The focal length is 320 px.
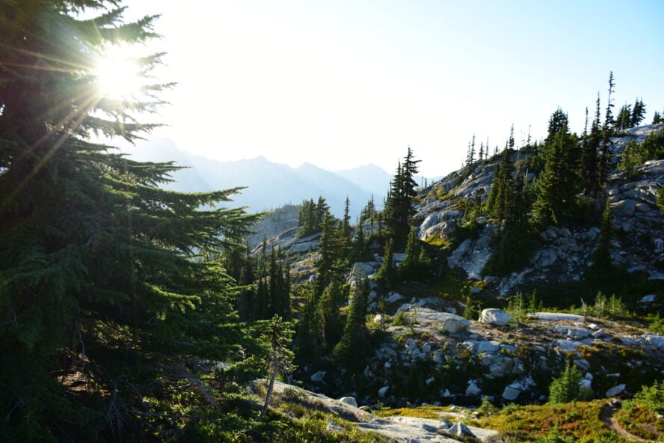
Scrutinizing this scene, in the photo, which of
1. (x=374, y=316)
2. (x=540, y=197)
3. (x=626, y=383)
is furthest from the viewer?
(x=540, y=197)

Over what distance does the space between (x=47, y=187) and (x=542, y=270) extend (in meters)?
57.4

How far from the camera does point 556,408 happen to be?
68.8 feet

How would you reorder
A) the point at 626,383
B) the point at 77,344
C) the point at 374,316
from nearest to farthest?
the point at 77,344
the point at 626,383
the point at 374,316

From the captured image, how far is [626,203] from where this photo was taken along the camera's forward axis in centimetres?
5303

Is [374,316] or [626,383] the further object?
[374,316]

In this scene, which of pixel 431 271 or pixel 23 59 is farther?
pixel 431 271

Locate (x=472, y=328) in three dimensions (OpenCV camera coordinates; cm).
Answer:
(1609, 1223, 3638)

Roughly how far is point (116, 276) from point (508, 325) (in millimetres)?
39180

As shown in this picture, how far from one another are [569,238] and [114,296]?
61733 millimetres

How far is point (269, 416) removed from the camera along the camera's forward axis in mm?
14117

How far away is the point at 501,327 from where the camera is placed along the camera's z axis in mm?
35875

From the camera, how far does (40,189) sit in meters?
7.62

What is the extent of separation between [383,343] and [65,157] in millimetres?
35108

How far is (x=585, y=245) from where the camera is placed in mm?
49375

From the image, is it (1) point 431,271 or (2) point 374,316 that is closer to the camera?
(2) point 374,316

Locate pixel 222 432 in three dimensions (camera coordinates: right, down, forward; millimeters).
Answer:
(-3473, 6698, 10047)

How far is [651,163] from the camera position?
61094 mm

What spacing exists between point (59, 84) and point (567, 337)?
4147 centimetres

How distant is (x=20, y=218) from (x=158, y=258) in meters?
3.69

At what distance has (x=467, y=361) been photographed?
30969mm

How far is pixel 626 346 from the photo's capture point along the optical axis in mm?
28969

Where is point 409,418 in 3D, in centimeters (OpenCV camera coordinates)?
(514, 1308, 2103)
